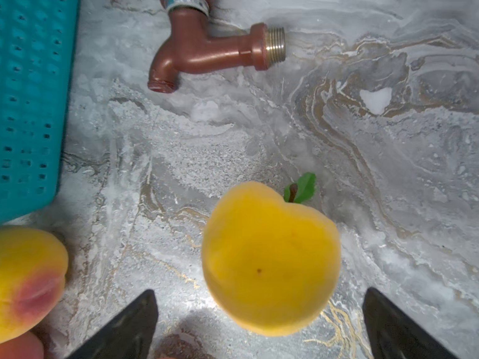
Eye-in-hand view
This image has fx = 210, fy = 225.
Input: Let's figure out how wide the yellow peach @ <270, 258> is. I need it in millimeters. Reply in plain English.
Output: The estimated width of the yellow peach @ <270, 258> is 71mm.
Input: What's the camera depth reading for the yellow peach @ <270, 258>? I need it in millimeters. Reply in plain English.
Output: From the lens, the yellow peach @ <270, 258> is about 94mm away.
